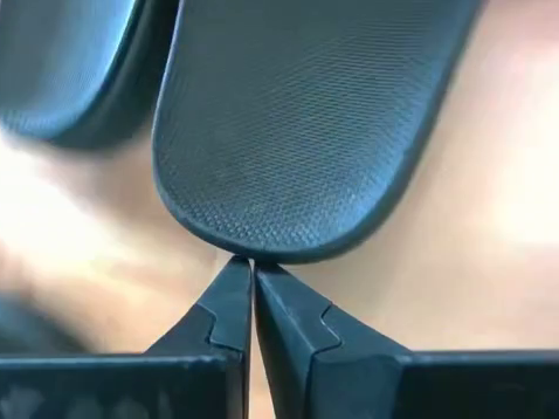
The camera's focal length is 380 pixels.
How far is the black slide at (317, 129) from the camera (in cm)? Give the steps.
Physical size ≈ 7.8 cm
Opposite edges: (154, 129), (429, 129)
Size in the image = 429 - 154 = 275 px
Depth = focal length · physical size / size in the image = 380 · 7.8 / 275 = 10.8 cm
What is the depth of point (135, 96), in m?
0.14
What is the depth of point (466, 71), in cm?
11.1
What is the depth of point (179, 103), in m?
0.12
